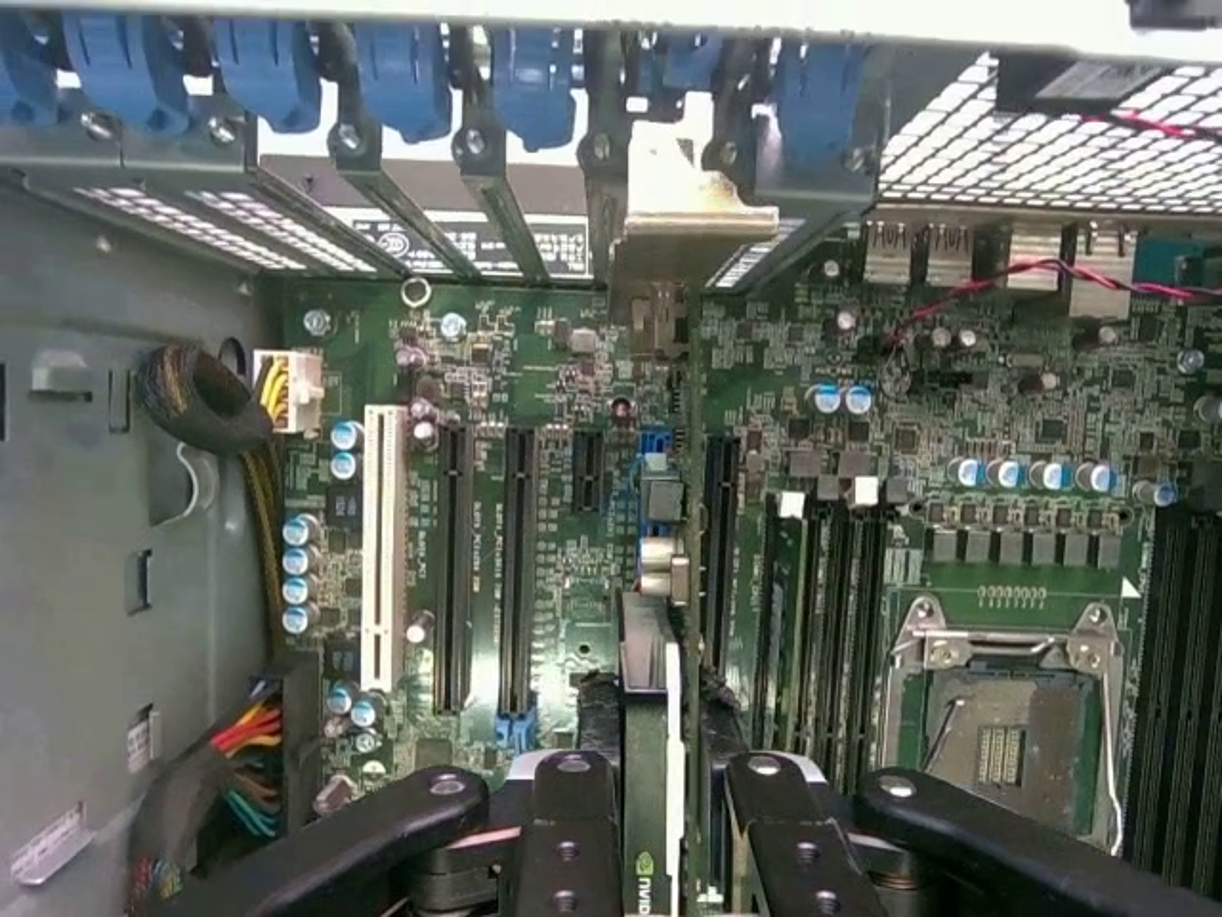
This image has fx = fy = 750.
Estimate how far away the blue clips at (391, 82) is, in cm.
10.5
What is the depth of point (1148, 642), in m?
0.237
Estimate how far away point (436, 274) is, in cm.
22.1
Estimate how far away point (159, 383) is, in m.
0.167
